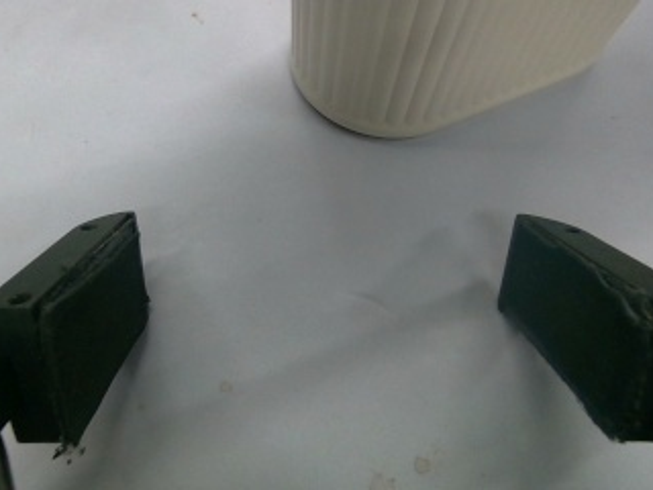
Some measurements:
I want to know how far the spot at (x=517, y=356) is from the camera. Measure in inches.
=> 4.0
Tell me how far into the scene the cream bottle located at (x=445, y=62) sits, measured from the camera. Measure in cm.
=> 10.2
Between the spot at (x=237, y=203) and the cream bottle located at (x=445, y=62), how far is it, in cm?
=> 5.9
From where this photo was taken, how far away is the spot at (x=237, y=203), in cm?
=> 11.2
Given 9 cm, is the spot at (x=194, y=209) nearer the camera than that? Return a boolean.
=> false
